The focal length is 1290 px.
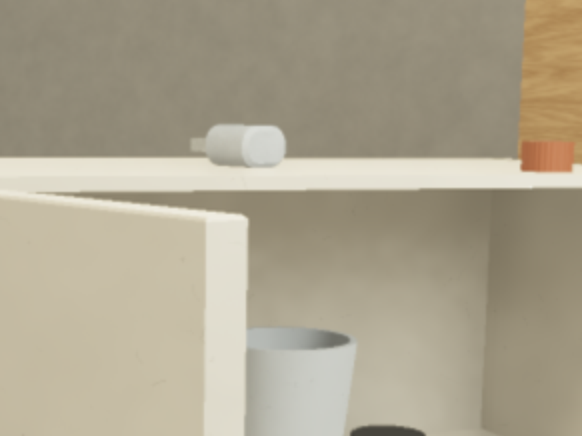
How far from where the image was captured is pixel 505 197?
77.2 centimetres

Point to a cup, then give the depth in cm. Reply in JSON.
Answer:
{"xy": [295, 425], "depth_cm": 58.0}

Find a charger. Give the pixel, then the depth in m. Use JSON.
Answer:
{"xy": [243, 147], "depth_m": 0.591}

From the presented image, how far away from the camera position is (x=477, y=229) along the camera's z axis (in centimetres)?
78.1

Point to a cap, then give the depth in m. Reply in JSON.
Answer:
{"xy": [547, 157], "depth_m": 0.612}

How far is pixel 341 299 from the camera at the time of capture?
0.744 metres

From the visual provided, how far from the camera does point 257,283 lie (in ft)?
2.358
